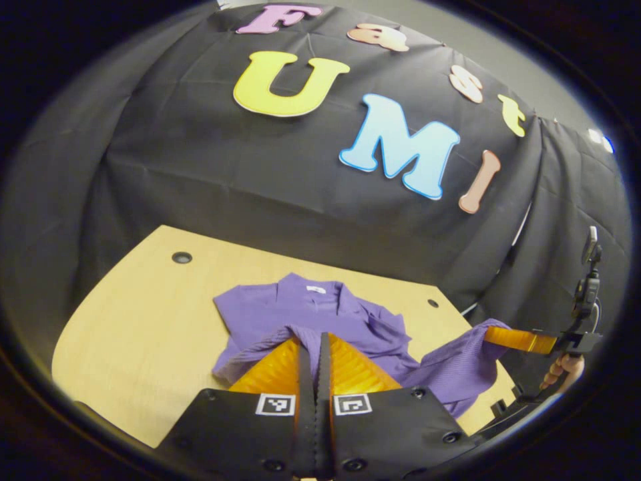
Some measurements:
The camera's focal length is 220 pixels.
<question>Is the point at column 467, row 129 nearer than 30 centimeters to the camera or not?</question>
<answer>no</answer>
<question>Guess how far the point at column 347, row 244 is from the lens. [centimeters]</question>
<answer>approx. 75.4 centimeters</answer>
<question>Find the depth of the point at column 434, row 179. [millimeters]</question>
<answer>approx. 643 millimeters</answer>
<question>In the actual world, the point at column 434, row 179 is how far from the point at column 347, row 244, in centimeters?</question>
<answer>approx. 41.3 centimeters</answer>
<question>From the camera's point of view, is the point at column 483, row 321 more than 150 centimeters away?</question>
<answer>no</answer>
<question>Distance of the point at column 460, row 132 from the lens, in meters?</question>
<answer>approx. 0.576 meters</answer>
